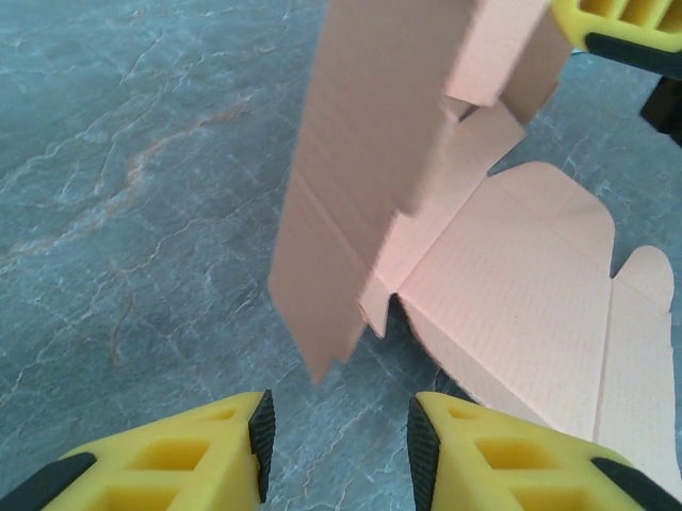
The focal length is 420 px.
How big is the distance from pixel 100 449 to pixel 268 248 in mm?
138

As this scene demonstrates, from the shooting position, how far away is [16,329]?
15.0 centimetres

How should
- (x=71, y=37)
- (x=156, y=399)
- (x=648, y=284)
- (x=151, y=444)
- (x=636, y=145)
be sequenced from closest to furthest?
(x=151, y=444), (x=156, y=399), (x=71, y=37), (x=648, y=284), (x=636, y=145)

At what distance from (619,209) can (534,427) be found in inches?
11.65

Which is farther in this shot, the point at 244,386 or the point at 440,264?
the point at 440,264

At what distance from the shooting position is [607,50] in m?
0.13

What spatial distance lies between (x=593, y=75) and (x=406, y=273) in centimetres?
33.4

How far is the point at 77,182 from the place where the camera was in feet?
0.60

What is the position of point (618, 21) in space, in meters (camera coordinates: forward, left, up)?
(0.130, -0.088, 0.073)

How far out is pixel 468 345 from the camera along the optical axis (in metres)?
0.20

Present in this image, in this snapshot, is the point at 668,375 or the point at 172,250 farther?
the point at 668,375

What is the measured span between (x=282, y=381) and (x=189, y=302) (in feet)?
0.17

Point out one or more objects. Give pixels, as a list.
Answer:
- raised panel (362, 181)

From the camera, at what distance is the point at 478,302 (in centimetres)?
21.9

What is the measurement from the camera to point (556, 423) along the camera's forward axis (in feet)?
0.65

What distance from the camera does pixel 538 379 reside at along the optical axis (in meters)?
0.21

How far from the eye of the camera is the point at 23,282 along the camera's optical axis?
0.16 m

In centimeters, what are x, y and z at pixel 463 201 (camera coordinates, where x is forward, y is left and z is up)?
(25.3, -7.7, 3.3)
